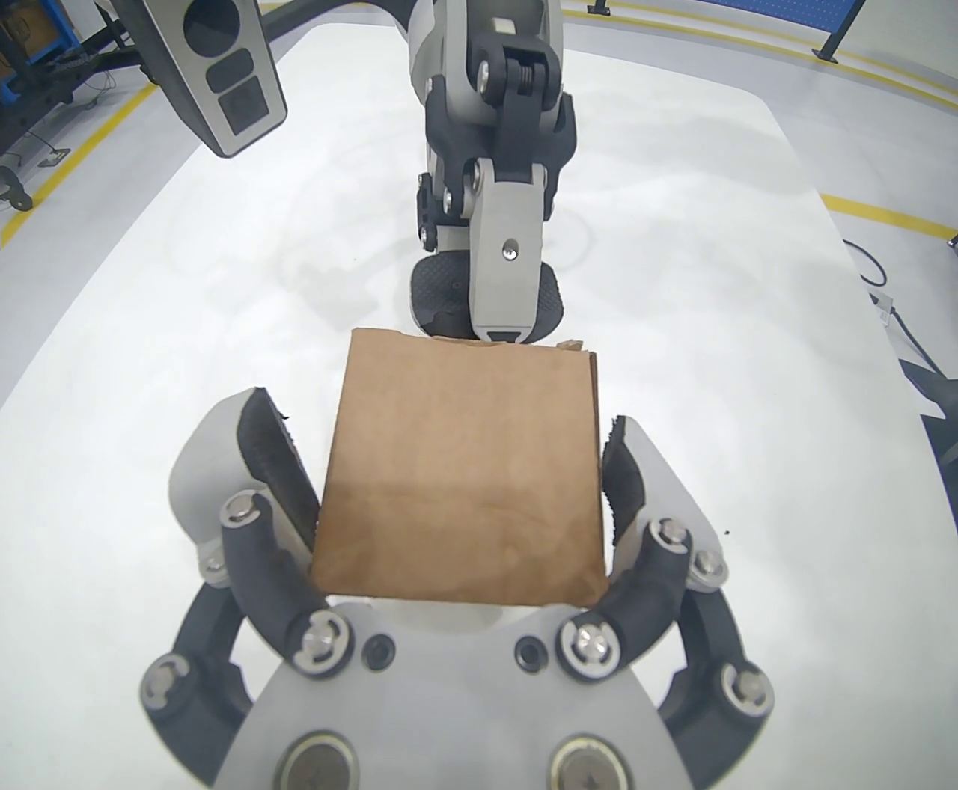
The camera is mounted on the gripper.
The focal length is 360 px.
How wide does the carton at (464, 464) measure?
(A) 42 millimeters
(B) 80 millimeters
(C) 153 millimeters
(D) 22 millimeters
B
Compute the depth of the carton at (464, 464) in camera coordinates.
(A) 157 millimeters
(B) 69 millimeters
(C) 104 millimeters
C
